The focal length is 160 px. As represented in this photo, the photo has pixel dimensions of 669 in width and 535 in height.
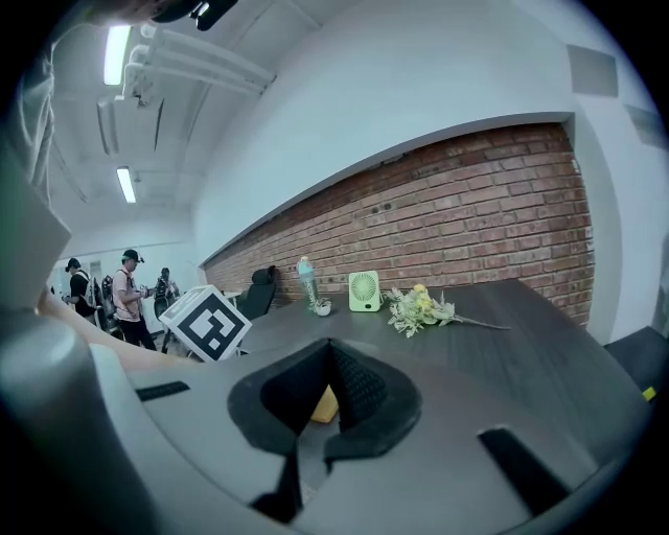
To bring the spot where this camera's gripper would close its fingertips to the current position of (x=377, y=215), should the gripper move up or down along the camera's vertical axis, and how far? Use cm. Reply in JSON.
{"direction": "up", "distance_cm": 31.3}

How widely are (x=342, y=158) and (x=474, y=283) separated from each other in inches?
35.11

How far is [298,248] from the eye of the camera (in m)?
1.196

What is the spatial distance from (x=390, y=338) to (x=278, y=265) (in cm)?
120.0

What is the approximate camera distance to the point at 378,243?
2.740 ft

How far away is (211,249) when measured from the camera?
220.9cm

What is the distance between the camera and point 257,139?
1127 mm

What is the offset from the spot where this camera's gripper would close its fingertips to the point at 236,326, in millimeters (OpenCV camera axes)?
(-102, 16, 46)

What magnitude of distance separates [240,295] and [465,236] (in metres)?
2.276

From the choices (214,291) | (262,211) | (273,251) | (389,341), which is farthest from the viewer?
(273,251)

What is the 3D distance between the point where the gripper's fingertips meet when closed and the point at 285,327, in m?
0.583

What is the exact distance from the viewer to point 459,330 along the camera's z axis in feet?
1.088

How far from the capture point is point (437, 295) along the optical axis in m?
0.601

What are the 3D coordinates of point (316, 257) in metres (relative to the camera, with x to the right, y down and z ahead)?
(-0.130, -0.047, 1.107)

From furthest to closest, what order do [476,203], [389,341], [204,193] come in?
[204,193], [476,203], [389,341]

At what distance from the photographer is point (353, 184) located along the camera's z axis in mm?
857

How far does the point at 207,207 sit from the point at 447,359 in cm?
325.5

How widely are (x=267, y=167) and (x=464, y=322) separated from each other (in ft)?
4.901

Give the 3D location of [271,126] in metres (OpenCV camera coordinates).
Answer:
(-0.521, -1.130, 1.003)

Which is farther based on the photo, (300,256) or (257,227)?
(257,227)

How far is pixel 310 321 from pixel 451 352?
0.512 metres

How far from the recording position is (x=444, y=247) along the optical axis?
0.648m

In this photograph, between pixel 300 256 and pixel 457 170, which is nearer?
pixel 457 170

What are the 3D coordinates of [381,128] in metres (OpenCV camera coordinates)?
(0.217, -0.639, 0.588)

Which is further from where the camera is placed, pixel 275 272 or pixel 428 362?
pixel 275 272

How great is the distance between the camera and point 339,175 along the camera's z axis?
31.05 inches

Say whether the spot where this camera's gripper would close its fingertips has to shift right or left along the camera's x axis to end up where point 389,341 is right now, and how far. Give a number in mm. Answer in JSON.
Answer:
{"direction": "right", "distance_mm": 154}
